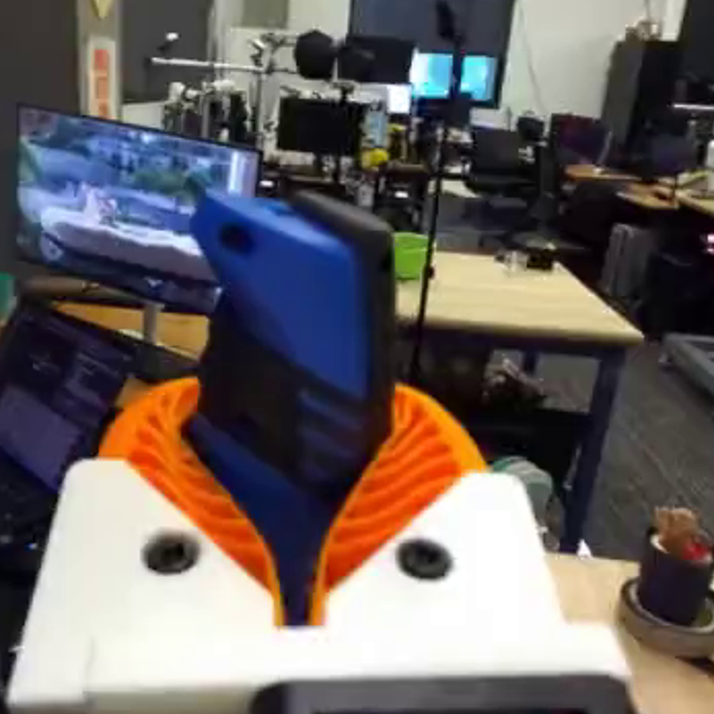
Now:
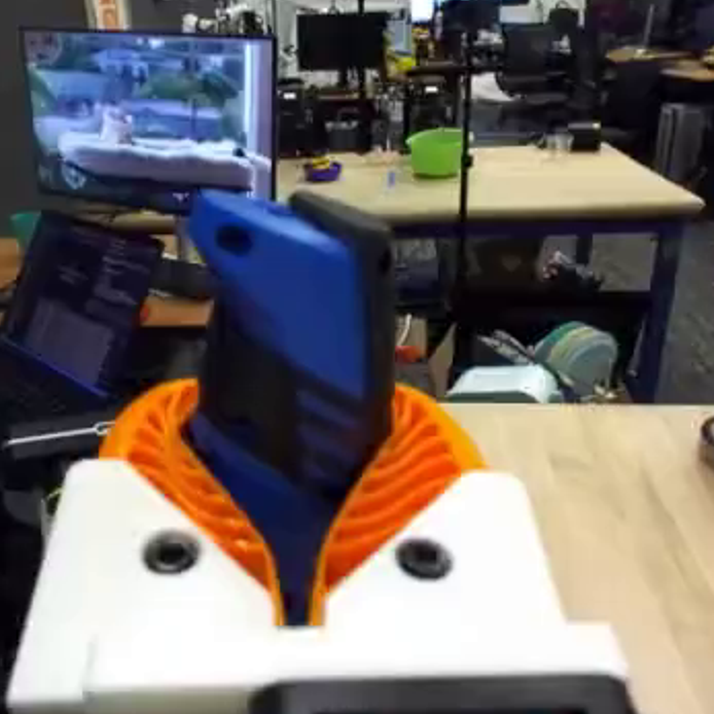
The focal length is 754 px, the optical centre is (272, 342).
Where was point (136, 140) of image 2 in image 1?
[117, 224]
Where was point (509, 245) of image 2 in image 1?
[461, 348]
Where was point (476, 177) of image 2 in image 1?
[436, 286]
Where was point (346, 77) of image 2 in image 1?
[321, 161]
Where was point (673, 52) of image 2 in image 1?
[627, 175]
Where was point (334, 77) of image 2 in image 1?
[309, 158]
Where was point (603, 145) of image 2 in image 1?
[556, 264]
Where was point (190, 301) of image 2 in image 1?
[151, 385]
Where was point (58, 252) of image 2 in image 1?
[32, 339]
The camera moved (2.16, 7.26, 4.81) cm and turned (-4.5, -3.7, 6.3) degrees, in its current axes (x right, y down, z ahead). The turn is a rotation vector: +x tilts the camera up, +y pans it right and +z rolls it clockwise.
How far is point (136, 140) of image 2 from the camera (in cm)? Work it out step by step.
Same point in image 1: (117, 224)
Lens distortion: small
Without the rotation = (117, 224) rotated by (4.5, 3.7, -6.3) degrees = (150, 180)
Parallax in y = 180 - 140 = 40 px
Pixels from centre = 180 - 342 = -162 px
Depth = (focal length · move down - pixels from centre · move ahead) / parallax = (754 · 7.26 - (-162) · 4.81) / 40 = (5474.04 - (-779.22)) / 40 = 6253.26 / 40 = 156.3 cm
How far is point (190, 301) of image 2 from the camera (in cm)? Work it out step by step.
Same point in image 1: (151, 385)
Lens distortion: small
Without the rotation = (151, 385) rotated by (4.5, 3.7, -6.3) degrees = (203, 336)
Parallax in y = 336 - 301 = 35 px
Pixels from centre = 336 - 342 = -6 px
Depth = (focal length · move down - pixels from centre · move ahead) / parallax = (754 · 7.26 - (-6) · 4.81) / 35 = (5474.04 - (-28.86)) / 35 = 5502.9 / 35 = 157.2 cm
